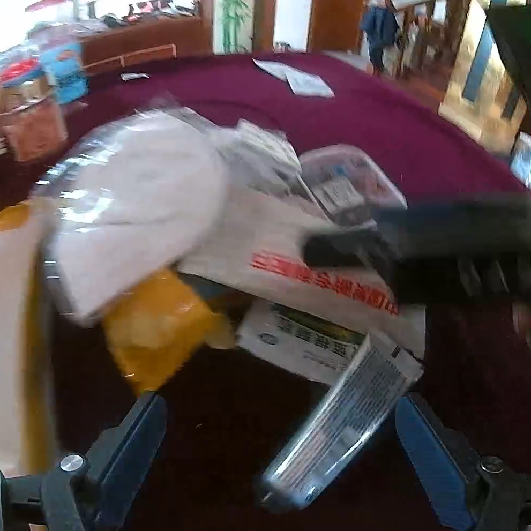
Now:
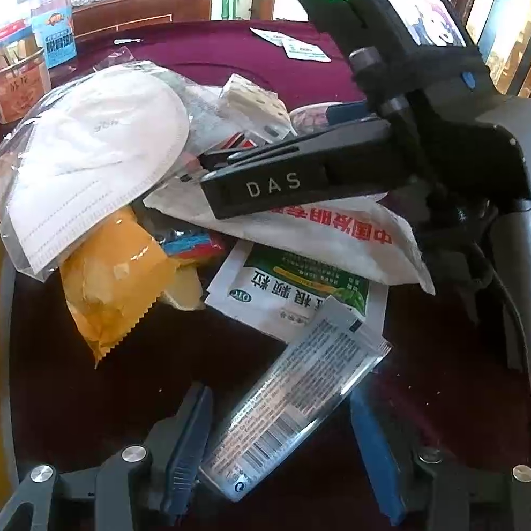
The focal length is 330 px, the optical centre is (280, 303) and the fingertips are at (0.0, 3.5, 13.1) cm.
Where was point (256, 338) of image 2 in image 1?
[282, 374]
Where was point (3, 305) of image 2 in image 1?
[45, 346]
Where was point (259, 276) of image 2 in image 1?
[284, 322]
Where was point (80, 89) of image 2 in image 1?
[114, 139]
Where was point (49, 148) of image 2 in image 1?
[91, 199]
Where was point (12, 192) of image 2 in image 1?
[56, 238]
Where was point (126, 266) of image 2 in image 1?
[171, 316]
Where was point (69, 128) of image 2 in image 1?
[110, 179]
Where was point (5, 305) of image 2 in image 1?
[46, 346]
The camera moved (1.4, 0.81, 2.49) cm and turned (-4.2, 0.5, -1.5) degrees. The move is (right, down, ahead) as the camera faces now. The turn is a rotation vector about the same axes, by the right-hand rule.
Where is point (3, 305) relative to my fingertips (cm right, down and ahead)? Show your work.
Same point in image 1: (45, 346)
Lens distortion: too large to triangulate
Depth ≈ 12.6 cm
Right of the camera ≈ -14.4 cm
Down from the camera ≈ 0.1 cm
From the fingertips = (right, down, depth) - fingertips = (-14.4, 0.1, 12.6) - (0.0, 3.5, 13.1) = (-14.4, -3.4, -0.5) cm
Between the fingers? no
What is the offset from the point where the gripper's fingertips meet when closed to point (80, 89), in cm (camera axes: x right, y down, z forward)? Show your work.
Same point in image 1: (114, 139)
Lens distortion: too large to triangulate
Depth ≈ 14.1 cm
Right of the camera ≈ -12.2 cm
Down from the camera ≈ -13.1 cm
From the fingertips = (right, down, depth) - fingertips = (-12.2, -13.1, 14.1) - (0.0, 3.5, 13.1) = (-12.2, -16.6, 1.0) cm
Between the fingers? no
